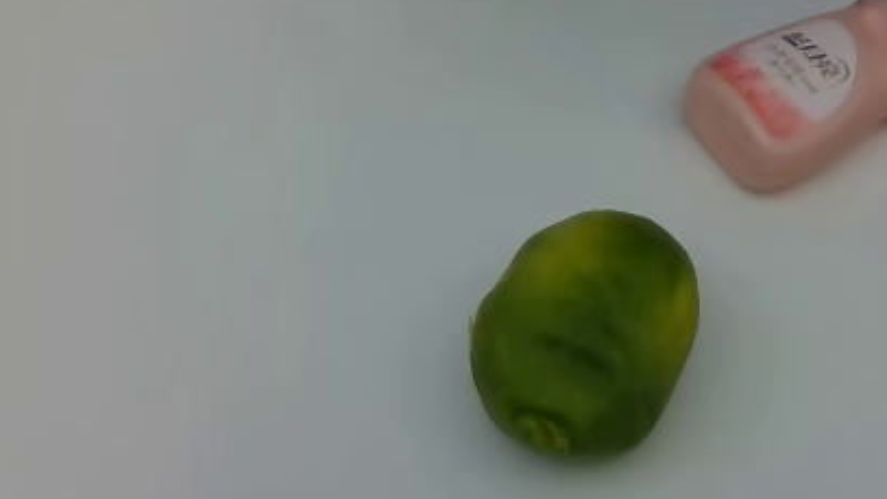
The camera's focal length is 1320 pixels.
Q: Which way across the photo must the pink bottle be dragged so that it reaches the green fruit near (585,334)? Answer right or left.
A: Left
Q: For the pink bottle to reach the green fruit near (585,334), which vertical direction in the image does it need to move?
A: Down
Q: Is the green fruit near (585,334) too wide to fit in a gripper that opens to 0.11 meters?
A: No
